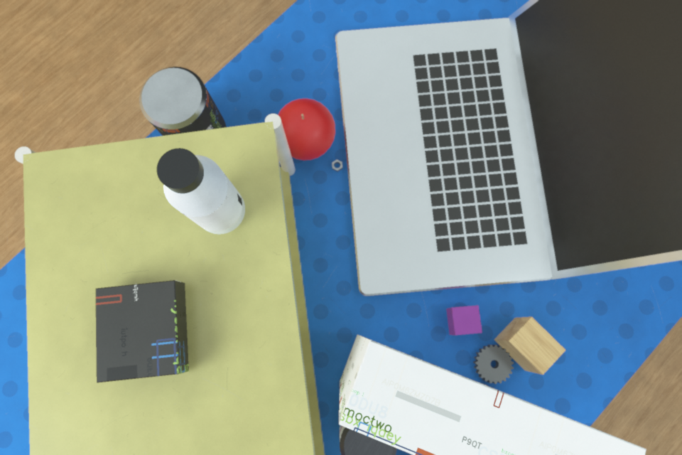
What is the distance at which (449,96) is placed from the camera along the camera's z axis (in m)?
0.664

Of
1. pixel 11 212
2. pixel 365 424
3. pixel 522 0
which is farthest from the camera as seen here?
pixel 11 212

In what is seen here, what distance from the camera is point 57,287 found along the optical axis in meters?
0.473

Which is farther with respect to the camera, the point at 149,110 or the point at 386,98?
the point at 386,98

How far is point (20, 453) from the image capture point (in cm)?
59.3

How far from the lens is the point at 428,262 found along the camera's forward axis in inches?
24.55

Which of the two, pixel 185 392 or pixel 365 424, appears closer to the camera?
pixel 365 424

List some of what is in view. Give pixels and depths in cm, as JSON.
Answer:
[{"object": "block", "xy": [464, 320], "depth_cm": 59.1}, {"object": "bottle", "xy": [200, 190], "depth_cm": 37.8}]

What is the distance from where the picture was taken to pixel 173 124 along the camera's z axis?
21.82 inches

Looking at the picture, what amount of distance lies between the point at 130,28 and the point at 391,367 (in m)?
1.718

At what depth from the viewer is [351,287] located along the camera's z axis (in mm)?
630

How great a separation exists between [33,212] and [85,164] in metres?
0.066

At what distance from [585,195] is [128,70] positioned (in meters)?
1.536

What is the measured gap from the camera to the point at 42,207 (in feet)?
1.599

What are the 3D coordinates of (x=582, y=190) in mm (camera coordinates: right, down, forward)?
(275, -42, 584)

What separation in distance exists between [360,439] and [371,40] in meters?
0.491

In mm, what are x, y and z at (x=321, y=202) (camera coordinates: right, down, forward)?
(-25, -31, 650)

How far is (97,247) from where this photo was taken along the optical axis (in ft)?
1.575
